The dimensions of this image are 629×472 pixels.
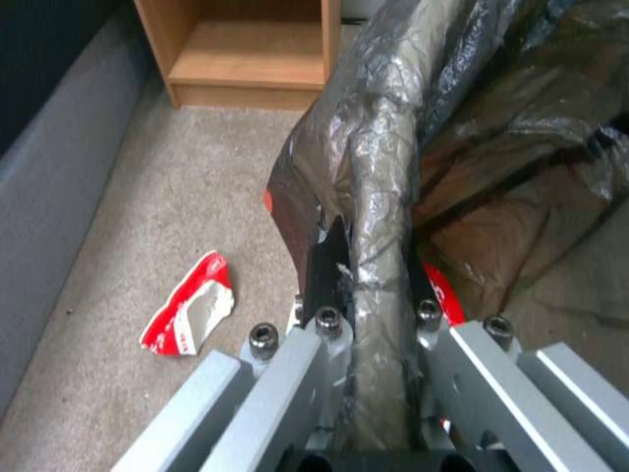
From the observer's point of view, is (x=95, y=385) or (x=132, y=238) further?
(x=132, y=238)

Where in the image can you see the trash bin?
[381, 197]

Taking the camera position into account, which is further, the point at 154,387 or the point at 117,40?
the point at 117,40

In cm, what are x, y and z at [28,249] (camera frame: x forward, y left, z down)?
(50.8, 45.8, 1.0)

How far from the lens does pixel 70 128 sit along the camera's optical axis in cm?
57.8

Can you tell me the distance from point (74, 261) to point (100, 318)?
124 mm

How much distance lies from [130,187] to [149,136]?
0.405 feet

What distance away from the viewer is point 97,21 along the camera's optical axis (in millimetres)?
632

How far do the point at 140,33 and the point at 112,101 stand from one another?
7.16 inches

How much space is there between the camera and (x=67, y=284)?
1.945 ft

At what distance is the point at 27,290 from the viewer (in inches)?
20.12

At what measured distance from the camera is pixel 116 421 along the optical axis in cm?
48.4

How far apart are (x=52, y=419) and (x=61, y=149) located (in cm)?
34.1

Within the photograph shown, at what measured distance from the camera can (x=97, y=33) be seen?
25.21 inches

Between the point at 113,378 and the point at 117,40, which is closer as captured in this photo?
the point at 113,378

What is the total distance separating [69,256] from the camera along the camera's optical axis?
0.599 m

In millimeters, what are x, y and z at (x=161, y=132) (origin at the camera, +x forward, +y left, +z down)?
(768, 367, -196)

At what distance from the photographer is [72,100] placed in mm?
581

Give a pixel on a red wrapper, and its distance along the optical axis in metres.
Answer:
(190, 304), 0.478 metres
